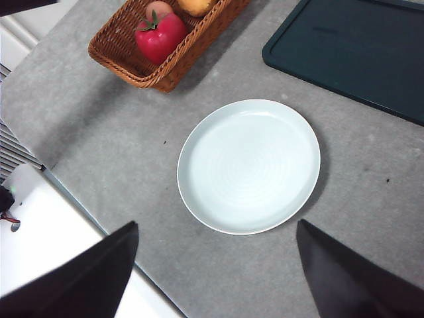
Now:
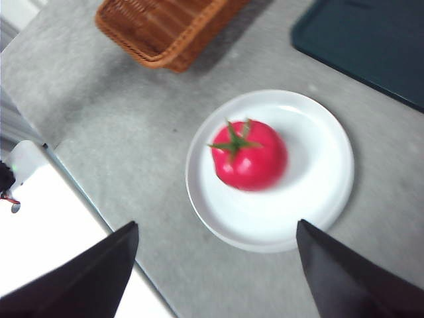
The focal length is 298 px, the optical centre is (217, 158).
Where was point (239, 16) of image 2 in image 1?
[217, 42]
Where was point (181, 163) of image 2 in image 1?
[172, 169]
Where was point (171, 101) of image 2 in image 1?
[160, 116]
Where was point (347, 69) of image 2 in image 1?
[310, 78]
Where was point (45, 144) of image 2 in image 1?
[42, 166]
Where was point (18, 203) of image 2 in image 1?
[18, 221]
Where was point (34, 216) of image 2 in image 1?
[34, 232]
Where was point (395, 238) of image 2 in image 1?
[363, 213]
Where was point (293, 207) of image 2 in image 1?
[274, 196]
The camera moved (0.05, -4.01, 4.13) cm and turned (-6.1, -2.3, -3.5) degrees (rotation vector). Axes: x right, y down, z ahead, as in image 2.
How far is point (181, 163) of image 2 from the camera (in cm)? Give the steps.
Same point in image 1: (172, 169)
Lens distortion: small
With the camera's turn undone = (172, 169) rotated by (6.1, 2.3, 3.5) degrees = (184, 135)
Parallax in y = 135 − 163 = -28 px
Pixels from centre = 135 − 158 = -23 px
Depth = (focal length × move down − pixels from centre × move ahead) / parallax = (298 × (-4.01) − (-23) × 4.13) / (-28) = (-1194.98 − (-94.99)) / (-28) = -1099.99 / (-28) = 39.3 cm
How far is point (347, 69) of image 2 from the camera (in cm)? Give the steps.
Same point in image 1: (310, 78)
Lens distortion: small
With the camera's turn undone = (310, 78) rotated by (6.1, 2.3, 3.5) degrees = (333, 48)
Parallax in y = 48 − 69 = -21 px
Pixels from centre = 48 − 158 = -110 px
Depth = (focal length × move down − pixels from centre × move ahead) / parallax = (298 × (-4.01) − (-110) × 4.13) / (-21) = (-1194.98 − (-454.3)) / (-21) = -740.68 / (-21) = 35.3 cm
